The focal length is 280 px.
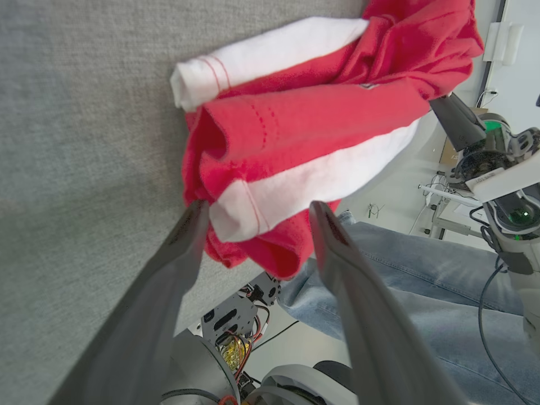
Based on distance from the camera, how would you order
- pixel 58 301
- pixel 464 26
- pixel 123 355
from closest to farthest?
pixel 123 355 → pixel 58 301 → pixel 464 26

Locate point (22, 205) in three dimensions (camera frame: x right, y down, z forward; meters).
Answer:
(-0.074, 0.001, 0.076)

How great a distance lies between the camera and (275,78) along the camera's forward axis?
0.389ft

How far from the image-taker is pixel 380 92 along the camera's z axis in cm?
13.3

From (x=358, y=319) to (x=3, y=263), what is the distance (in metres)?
0.10

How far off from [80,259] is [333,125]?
0.11 meters

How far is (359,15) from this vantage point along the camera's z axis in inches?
6.80

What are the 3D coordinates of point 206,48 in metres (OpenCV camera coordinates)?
(-0.024, -0.059, 0.101)

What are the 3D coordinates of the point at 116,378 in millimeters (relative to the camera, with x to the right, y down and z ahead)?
(-30, 35, 52)

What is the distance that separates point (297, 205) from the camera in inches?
4.56

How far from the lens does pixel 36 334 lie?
9.6cm

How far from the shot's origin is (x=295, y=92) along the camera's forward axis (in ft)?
0.33

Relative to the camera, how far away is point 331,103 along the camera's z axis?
0.11 metres

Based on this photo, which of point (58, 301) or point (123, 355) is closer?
point (123, 355)

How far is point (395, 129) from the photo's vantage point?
6.40 inches

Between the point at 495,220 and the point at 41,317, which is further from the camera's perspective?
the point at 495,220

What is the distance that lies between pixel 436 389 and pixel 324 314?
28.04 inches

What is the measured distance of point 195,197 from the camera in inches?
4.28

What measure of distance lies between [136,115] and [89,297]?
0.249 feet

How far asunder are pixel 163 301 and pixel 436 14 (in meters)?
0.18

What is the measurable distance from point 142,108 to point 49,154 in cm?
3.3

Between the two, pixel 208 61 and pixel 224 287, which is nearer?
pixel 208 61

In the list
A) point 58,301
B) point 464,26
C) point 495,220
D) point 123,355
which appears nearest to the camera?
point 123,355
